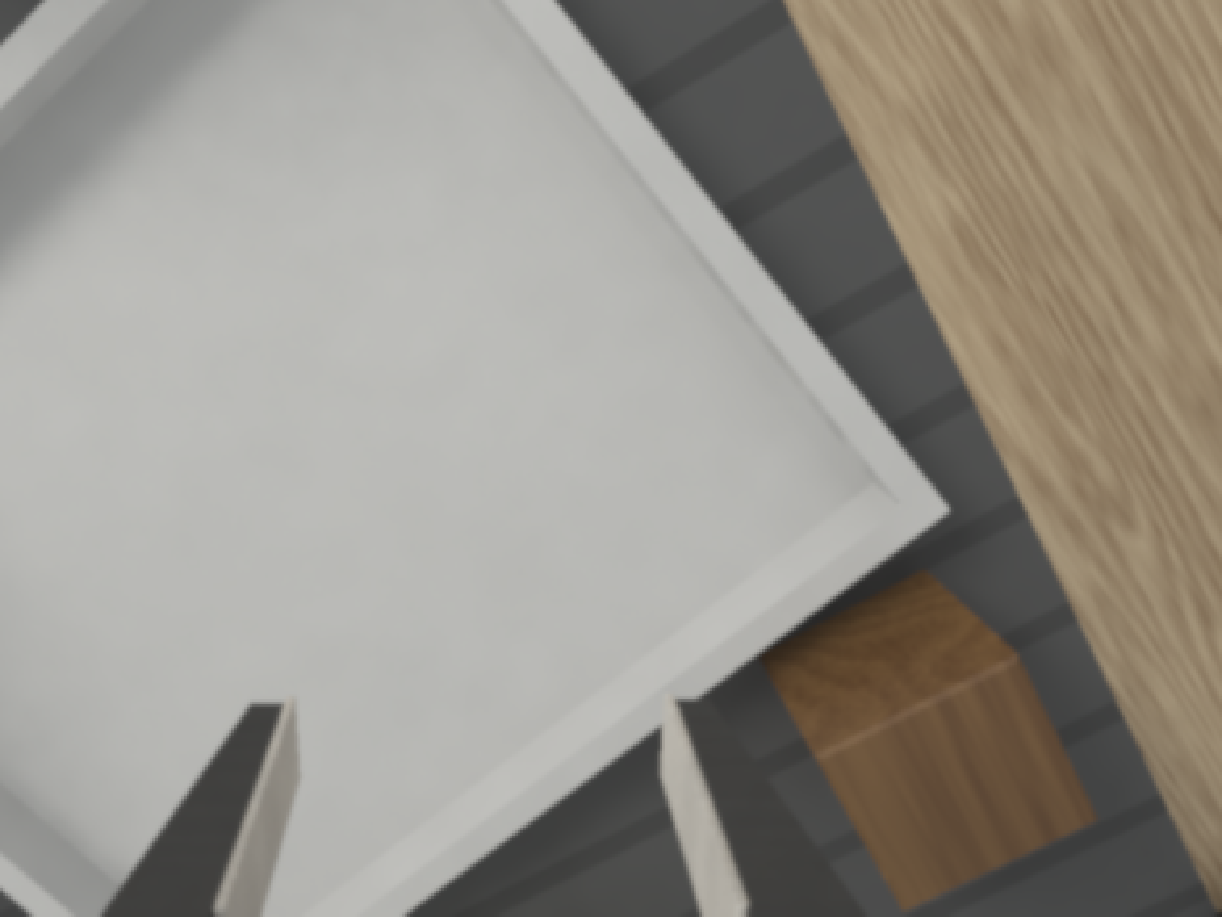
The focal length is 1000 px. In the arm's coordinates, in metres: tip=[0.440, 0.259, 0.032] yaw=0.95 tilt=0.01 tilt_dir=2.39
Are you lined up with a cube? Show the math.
Cube: at (928, 737)
Where the gripper would land: (478, 463)
Offset right in the image ≈ 0.083 m
Offset up in the image ≈ -0.043 m
Image right, in the arm's axes = (cos(yaw), sin(yaw)) = (cos(0.95), sin(0.95)) = (0.582, 0.813)
Image up, in the arm's axes = (-sin(yaw), cos(yaw)) = (-0.813, 0.582)
Move = offset right × image right + offset up × image up = 0.083 × (0.582, 0.813) + (-0.043) × (-0.813, 0.582) = (0.083, 0.042) m
Target = tip + move = (0.440, 0.259) + (0.083, 0.042) = (0.523, 0.301) m
Distance to move = √(0.083² + 0.042²) = 0.093 m
Lined up (within 0.02 m)? 0.093 ≥ 0.02, so no
